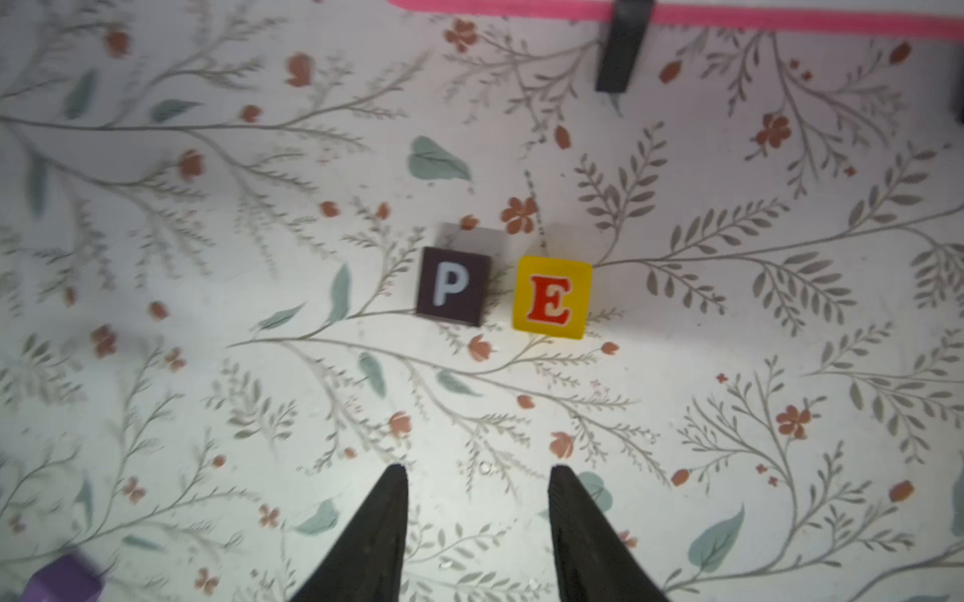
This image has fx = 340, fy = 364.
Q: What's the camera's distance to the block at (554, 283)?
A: 0.134 m
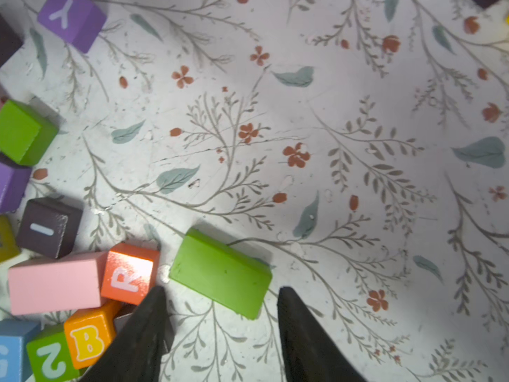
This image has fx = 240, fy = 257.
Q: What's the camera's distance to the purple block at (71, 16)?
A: 0.153 m
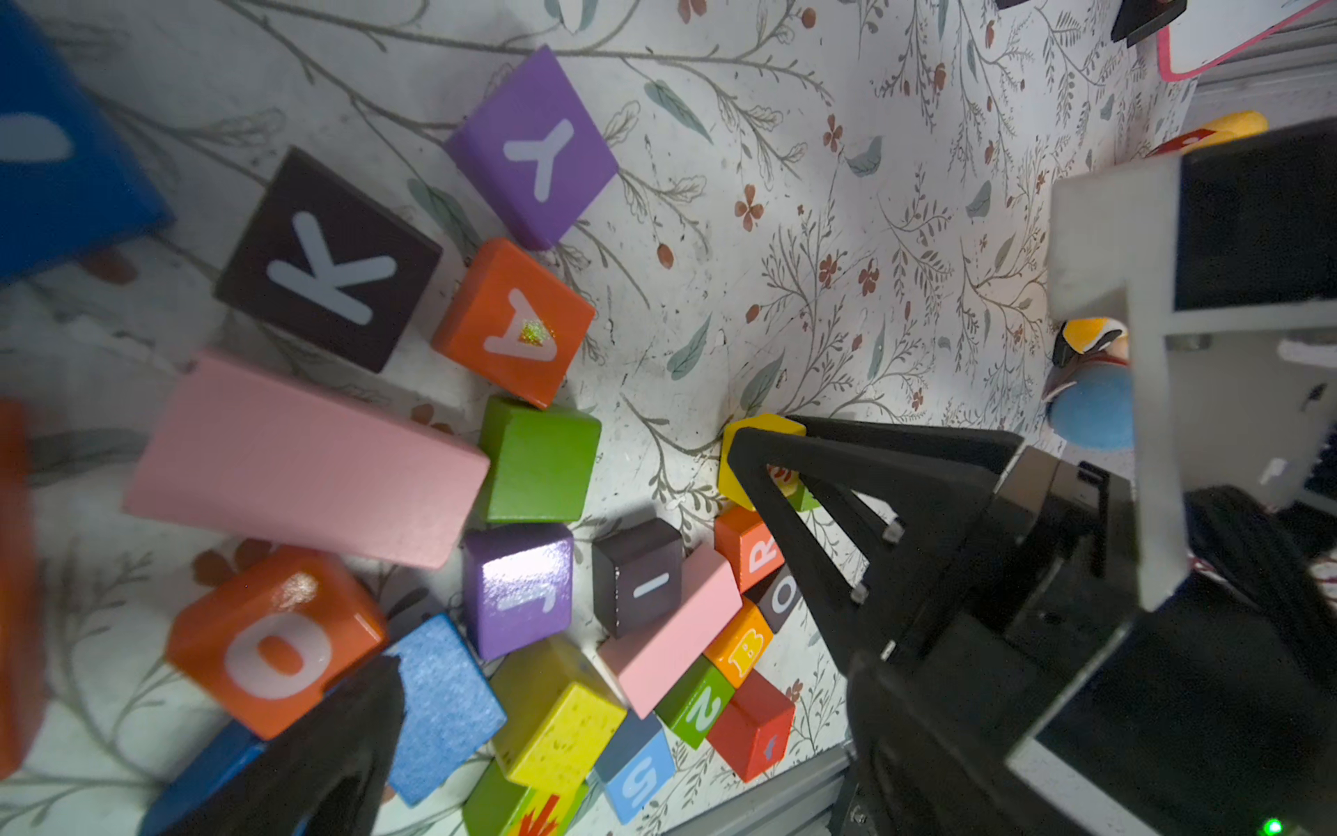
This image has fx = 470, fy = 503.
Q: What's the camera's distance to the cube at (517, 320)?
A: 0.113 m
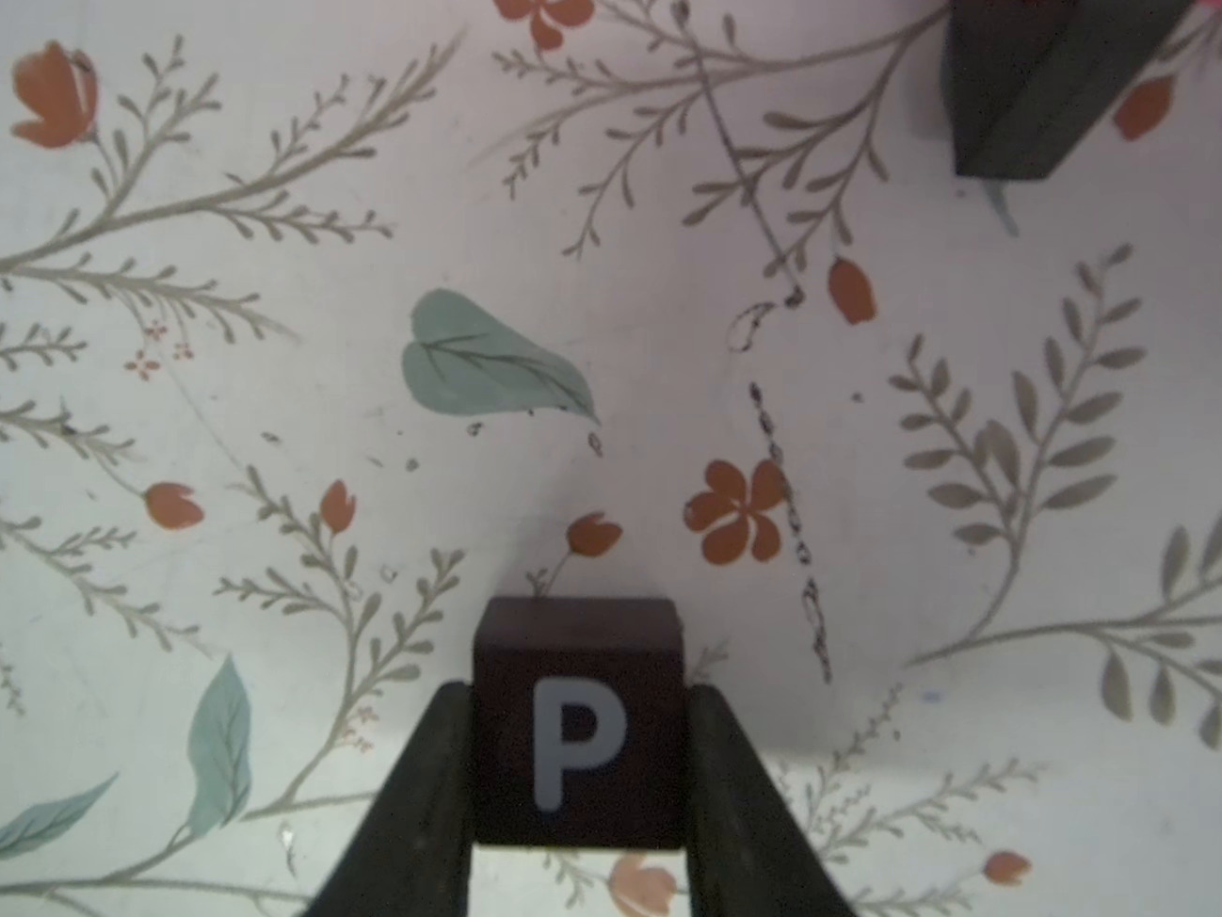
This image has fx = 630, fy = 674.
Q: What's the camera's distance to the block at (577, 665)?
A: 0.088 m
